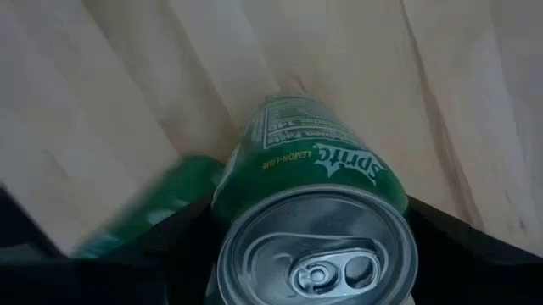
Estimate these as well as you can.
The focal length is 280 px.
The green can located at column 314, row 143 is at a depth of 78 mm.
The sideways and vertical offset from the gripper's axis to the green can located at column 314, row 143 is 1 mm right and 31 mm up.
